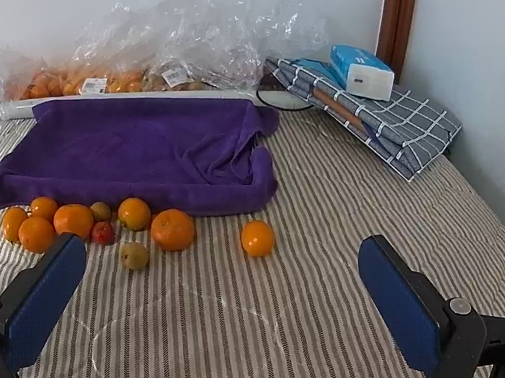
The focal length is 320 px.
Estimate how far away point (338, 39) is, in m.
0.68
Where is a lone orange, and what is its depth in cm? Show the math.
Position in the image: (258, 237)
Opposite edges: (257, 219), (257, 257)
Apparent span = 257 − 219 = 38 px
Actual span ≈ 3.7 cm
Distance from the camera = focal length × actual span ÷ apparent span = 320 × 3.7 ÷ 38 = 31.2 cm
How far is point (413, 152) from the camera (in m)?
0.37
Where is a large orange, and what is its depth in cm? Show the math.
Position in the image: (172, 229)
Opposite edges: (150, 230), (195, 230)
Apparent span = 195 − 150 = 45 px
Actual span ≈ 4.4 cm
Distance from the camera = focal length × actual span ÷ apparent span = 320 × 4.4 ÷ 45 = 31.3 cm
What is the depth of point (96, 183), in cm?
33.1
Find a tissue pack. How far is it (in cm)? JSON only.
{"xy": [362, 70], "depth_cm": 49.8}
